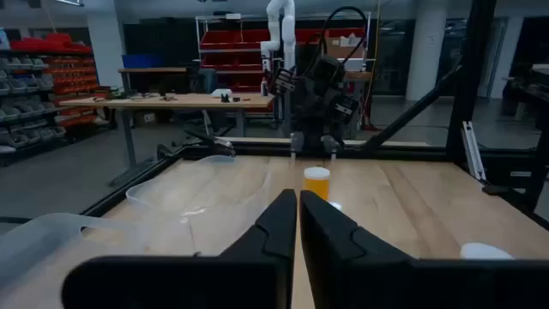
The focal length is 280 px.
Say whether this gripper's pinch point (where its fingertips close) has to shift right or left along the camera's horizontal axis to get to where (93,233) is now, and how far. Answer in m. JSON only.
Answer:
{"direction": "left", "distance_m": 0.295}

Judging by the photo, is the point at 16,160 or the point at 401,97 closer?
the point at 16,160

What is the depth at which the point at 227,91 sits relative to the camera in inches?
93.71

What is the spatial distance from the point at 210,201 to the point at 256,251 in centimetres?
48.2

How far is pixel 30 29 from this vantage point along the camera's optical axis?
3890 mm

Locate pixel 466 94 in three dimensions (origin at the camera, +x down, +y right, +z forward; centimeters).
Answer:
(-14.4, 43.6, 63.3)

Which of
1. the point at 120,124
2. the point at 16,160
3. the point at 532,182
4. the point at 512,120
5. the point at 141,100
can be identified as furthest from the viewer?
the point at 512,120

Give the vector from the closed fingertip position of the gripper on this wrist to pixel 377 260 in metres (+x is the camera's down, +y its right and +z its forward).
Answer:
(0.002, 0.010, -0.053)

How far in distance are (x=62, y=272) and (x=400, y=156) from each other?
0.713 meters

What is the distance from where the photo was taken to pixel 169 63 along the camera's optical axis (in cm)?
418.3

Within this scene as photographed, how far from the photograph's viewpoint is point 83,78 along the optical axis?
3.905 m

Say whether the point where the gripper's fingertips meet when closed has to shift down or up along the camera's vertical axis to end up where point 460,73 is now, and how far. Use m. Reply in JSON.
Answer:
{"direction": "up", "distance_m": 0.214}

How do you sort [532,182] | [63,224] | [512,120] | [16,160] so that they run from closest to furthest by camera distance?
[63,224], [532,182], [16,160], [512,120]

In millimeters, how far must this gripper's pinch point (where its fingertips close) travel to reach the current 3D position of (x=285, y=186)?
475

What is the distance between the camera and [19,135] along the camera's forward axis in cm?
315.2

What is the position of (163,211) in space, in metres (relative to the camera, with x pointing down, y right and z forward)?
(0.096, -0.200, 0.489)

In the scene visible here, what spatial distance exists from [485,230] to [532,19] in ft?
17.744

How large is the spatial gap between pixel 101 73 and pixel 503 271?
5.166 m

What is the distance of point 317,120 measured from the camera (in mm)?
745

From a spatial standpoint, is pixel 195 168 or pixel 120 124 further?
pixel 120 124

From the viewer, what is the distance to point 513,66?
4.199 m

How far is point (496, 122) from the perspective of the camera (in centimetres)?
392.4

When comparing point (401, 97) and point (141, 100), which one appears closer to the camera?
point (141, 100)

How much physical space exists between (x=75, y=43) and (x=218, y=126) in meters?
2.488

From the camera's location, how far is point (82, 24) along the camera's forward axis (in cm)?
410.9

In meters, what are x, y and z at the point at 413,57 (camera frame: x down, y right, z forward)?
(-1.532, 2.119, 4.257)

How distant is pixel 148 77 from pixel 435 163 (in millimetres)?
3688
